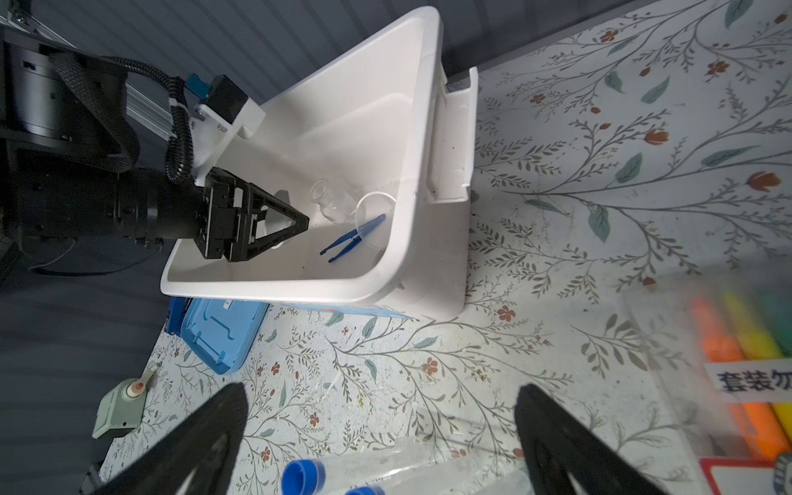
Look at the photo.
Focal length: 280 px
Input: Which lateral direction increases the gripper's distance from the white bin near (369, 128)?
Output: right
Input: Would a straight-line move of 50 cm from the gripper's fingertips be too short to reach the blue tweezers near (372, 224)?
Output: no
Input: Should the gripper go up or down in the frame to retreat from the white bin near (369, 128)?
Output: down
